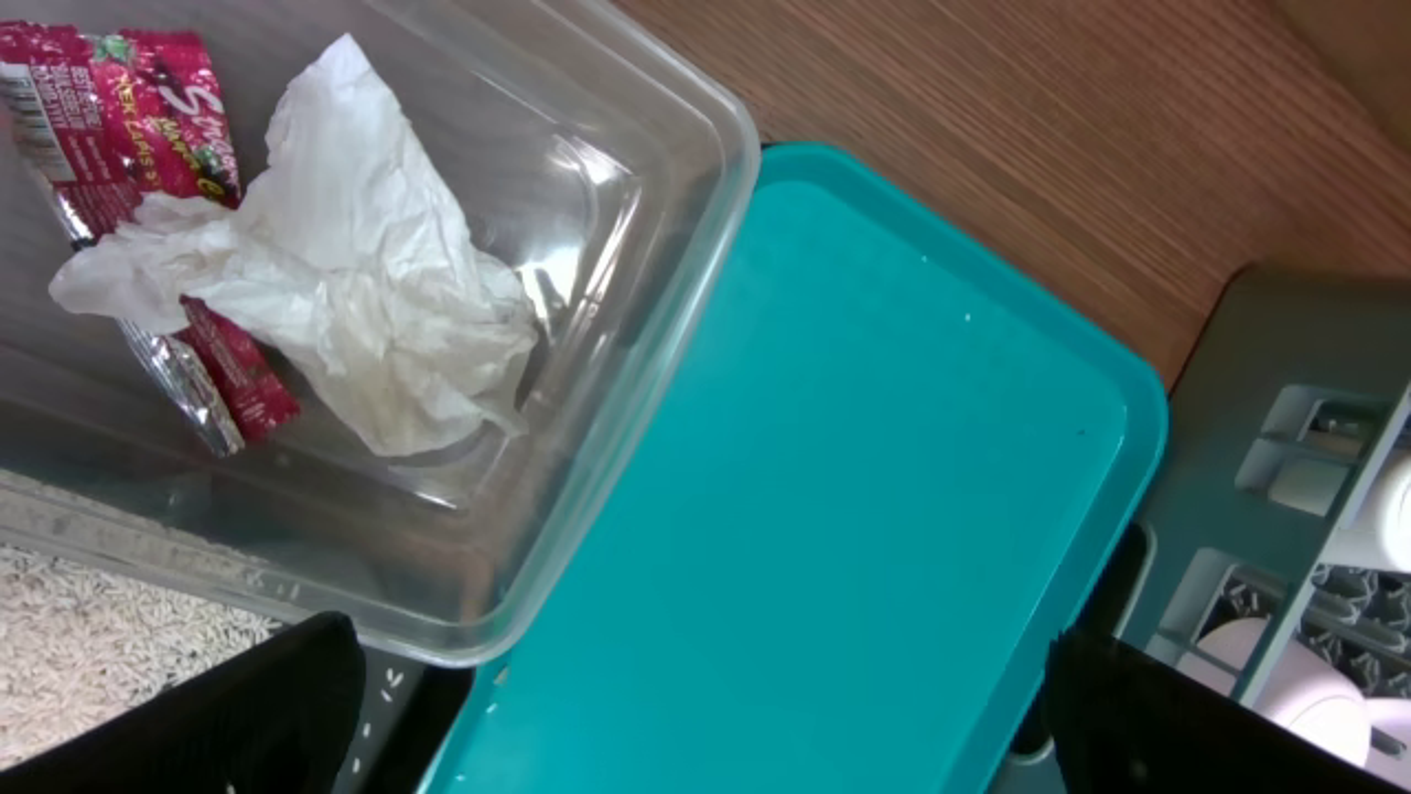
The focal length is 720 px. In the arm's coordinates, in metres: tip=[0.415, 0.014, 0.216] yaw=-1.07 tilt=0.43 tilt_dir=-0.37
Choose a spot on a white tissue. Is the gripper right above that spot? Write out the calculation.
White tissue: at (340, 265)
Going straight down, the gripper lands at: (531, 388)
Gap right in the picture ≈ -0.063 m
Gap up in the picture ≈ 0.051 m
Picture right, in the arm's axes = (cos(yaw), sin(yaw)) = (cos(-1.07), sin(-1.07)) = (0.480, -0.877)
Picture up, in the arm's axes = (-sin(yaw), cos(yaw)) = (0.877, 0.480)
Move = gap right × picture right + gap up × picture up = -0.063 × (0.480, -0.877) + 0.051 × (0.877, 0.480) = (0.014, 0.080) m
New position = tip + move = (0.415, 0.014) + (0.014, 0.080) = (0.429, 0.094) m
Length of the move = √(0.014² + 0.080²) = 0.081 m
Lined up (within 0.02 m)? 0.081 ≥ 0.02, so no
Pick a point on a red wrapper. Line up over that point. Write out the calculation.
Red wrapper: at (115, 102)
Going straight down, the gripper lands at: (531, 388)
Gap right in the picture ≈ -0.124 m
Gap up in the picture ≈ 0.100 m
Picture right, in the arm's axes = (cos(yaw), sin(yaw)) = (cos(-1.07), sin(-1.07)) = (0.480, -0.877)
Picture up, in the arm's axes = (-sin(yaw), cos(yaw)) = (0.877, 0.480)
Move = gap right × picture right + gap up × picture up = -0.124 × (0.480, -0.877) + 0.100 × (0.877, 0.480) = (0.028, 0.157) m
New position = tip + move = (0.415, 0.014) + (0.028, 0.157) = (0.443, 0.171) m
Length of the move = √(0.028² + 0.157²) = 0.159 m
Lined up before the move (within 0.02 m)? 0.159 ≥ 0.02, so no
